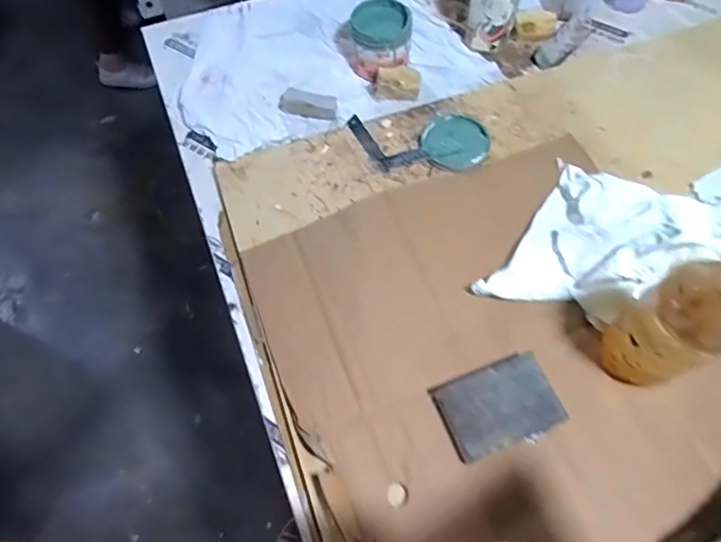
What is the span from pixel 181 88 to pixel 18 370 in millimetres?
1106

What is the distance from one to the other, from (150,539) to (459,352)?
3.566ft

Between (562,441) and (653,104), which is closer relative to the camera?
(562,441)

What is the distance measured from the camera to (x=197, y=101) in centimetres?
67.5

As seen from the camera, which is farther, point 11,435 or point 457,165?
point 11,435

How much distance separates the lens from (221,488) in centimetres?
125.2

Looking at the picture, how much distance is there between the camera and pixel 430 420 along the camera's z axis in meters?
0.468

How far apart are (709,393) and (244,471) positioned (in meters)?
1.081

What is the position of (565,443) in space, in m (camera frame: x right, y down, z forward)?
(0.186, 0.156, 0.454)

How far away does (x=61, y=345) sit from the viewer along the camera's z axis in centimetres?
143.1

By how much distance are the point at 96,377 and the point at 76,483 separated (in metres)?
0.275

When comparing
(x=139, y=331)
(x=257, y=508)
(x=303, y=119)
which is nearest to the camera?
(x=303, y=119)

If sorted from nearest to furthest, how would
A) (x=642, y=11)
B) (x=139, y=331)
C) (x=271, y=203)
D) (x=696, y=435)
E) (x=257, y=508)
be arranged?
(x=696, y=435)
(x=271, y=203)
(x=642, y=11)
(x=257, y=508)
(x=139, y=331)

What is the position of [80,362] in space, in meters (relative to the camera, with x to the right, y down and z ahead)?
(-0.789, 0.257, 1.410)

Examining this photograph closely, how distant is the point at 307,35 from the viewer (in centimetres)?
72.1

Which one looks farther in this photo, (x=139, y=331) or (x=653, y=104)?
(x=139, y=331)

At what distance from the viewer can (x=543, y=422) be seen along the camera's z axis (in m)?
0.449

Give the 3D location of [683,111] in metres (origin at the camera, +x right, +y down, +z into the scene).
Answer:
(0.413, -0.203, 0.639)

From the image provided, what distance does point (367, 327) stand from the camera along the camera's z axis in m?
0.510

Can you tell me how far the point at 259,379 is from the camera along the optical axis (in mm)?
511

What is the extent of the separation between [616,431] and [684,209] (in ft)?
0.795

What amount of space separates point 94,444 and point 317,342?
1.123 meters

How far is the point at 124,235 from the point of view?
1550 mm
